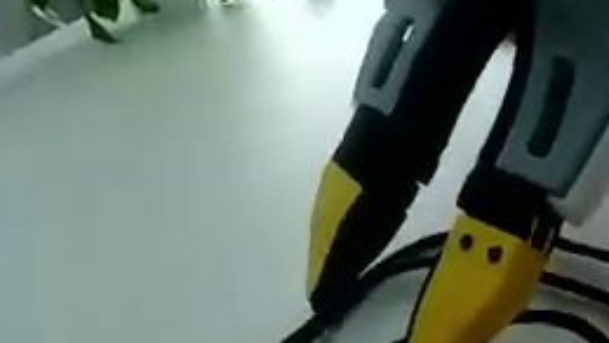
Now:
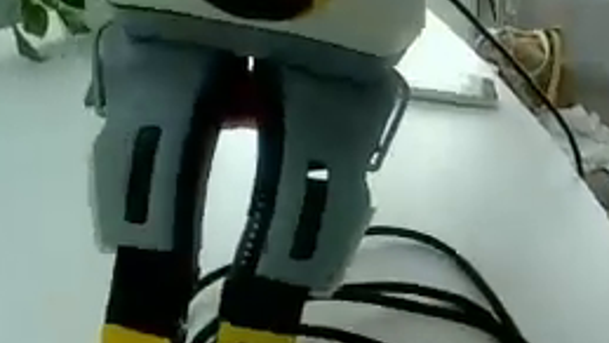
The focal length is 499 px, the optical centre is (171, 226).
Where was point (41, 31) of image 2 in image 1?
[113, 15]
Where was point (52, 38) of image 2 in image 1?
[125, 21]
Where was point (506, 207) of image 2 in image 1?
hidden
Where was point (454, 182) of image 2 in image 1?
hidden
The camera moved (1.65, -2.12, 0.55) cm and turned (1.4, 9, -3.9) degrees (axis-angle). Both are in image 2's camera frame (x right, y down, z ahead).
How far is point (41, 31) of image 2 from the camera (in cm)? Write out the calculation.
Same point in image 1: (113, 15)
Lens distortion: too large to triangulate
Estimated depth ≈ 80.3 cm
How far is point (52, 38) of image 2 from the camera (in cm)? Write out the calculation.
Same point in image 1: (125, 21)
Lens distortion: too large to triangulate
Estimated depth ≈ 82.9 cm
